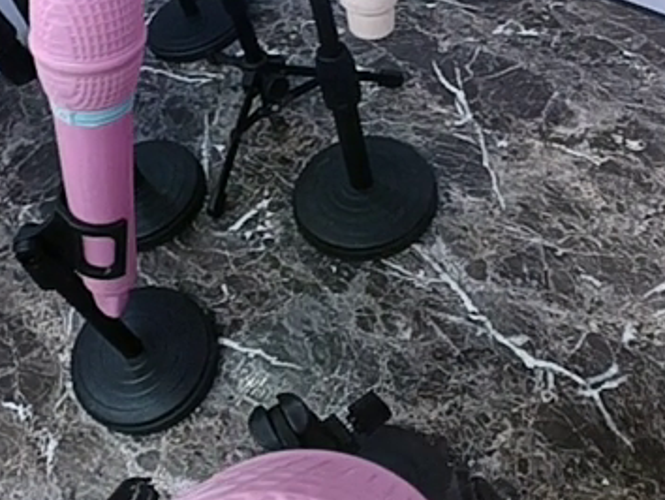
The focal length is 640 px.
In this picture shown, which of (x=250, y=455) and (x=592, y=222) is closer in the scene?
(x=250, y=455)

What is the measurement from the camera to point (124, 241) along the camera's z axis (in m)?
0.303

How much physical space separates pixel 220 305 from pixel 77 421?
136 mm

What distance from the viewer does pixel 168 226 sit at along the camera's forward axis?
0.494m

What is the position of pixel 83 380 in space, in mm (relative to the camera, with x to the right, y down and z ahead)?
(-175, 95, 428)

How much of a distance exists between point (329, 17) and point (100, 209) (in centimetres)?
16.4

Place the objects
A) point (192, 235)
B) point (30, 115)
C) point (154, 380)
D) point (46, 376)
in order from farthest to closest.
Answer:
point (30, 115) → point (192, 235) → point (46, 376) → point (154, 380)

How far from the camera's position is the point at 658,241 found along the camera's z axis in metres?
0.425

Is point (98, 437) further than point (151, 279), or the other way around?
point (151, 279)

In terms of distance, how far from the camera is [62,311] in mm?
481

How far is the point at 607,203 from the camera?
0.449 metres

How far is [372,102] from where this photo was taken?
1.784 feet

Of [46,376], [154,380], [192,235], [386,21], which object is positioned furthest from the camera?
[192,235]

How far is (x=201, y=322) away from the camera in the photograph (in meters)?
0.443

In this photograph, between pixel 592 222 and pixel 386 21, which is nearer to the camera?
pixel 386 21

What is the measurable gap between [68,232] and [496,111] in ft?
1.184

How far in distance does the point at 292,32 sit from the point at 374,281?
29.6 cm

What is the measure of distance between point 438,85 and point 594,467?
33.9 cm

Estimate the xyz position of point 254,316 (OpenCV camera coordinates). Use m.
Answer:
(-0.055, 0.047, 0.452)

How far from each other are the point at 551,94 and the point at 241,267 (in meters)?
0.294

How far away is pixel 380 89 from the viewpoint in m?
0.551

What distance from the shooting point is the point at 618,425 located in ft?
1.199

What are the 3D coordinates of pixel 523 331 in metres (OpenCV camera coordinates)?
(0.125, 0.055, 0.411)
